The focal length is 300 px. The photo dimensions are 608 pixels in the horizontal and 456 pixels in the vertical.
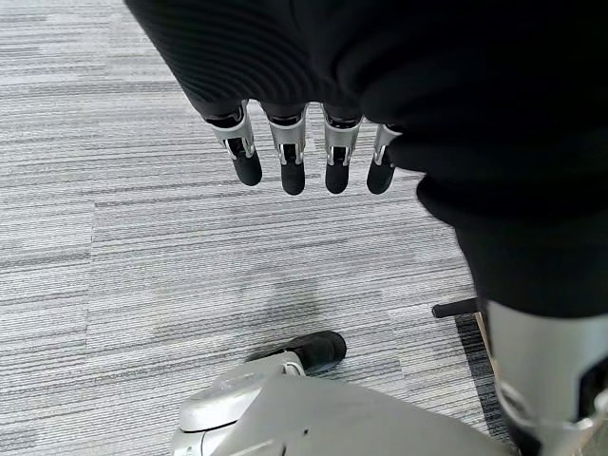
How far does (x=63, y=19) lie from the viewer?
711 millimetres

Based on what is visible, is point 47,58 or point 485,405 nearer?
point 485,405

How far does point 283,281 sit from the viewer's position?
579 mm

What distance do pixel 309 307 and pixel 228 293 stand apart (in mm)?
154

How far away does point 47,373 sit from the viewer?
479mm

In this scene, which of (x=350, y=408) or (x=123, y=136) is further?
(x=123, y=136)

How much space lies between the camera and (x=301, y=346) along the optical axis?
519 millimetres

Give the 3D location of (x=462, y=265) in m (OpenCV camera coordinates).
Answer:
(0.329, 0.045, 0.648)

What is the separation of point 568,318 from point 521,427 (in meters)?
0.04

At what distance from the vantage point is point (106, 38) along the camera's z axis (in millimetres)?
709

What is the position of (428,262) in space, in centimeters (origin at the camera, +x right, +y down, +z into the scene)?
(25.3, 3.8, 63.9)

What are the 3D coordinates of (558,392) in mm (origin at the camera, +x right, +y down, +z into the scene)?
(59, 35, 71)

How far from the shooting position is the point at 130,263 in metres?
0.55

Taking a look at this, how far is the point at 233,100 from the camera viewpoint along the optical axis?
9.6 cm

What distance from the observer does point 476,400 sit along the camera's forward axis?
0.56 meters

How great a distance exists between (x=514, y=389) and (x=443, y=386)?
1.851 feet

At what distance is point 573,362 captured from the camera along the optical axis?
0.07m

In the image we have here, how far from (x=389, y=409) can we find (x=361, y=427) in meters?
0.01

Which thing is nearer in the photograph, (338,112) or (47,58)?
(338,112)

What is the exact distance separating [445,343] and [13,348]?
75.7cm

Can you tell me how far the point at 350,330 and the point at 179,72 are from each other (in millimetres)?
538

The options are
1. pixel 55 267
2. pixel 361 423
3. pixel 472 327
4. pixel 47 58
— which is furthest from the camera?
pixel 47 58

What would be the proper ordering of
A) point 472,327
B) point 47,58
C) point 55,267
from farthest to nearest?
point 47,58 > point 472,327 > point 55,267
